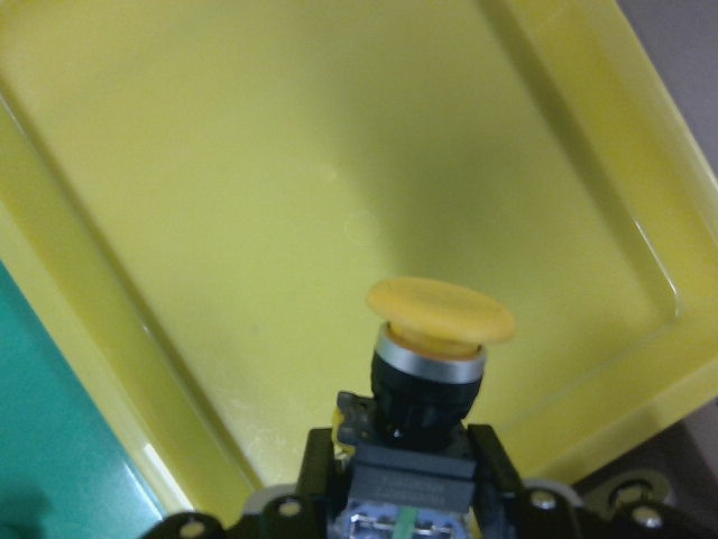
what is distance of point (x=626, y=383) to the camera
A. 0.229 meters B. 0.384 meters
A

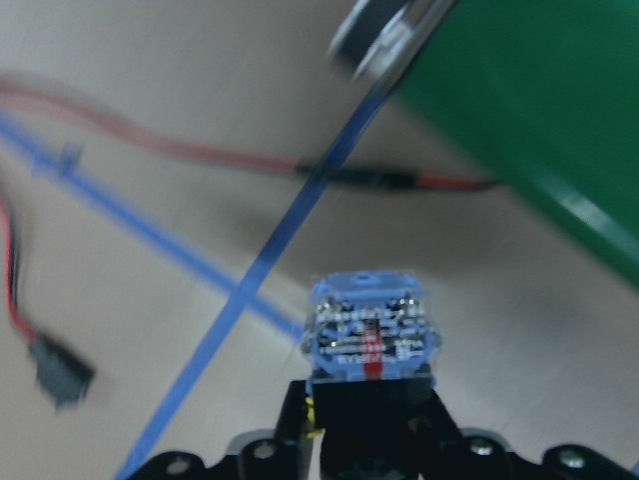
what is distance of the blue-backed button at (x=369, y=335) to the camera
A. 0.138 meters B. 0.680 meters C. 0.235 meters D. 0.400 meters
A

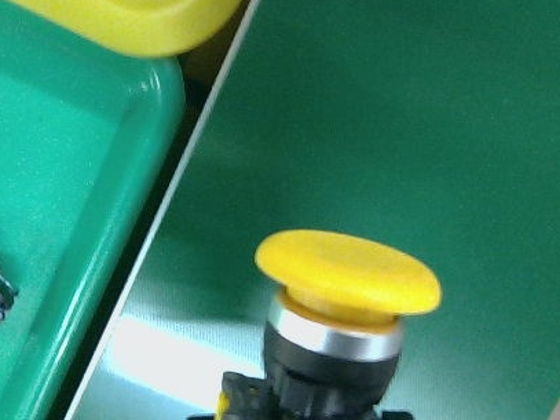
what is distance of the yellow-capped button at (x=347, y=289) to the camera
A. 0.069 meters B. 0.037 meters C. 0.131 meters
C

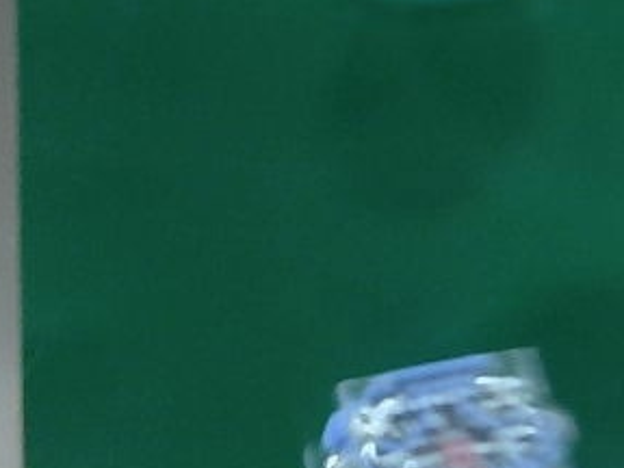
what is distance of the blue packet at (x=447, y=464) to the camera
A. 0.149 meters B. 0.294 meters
A

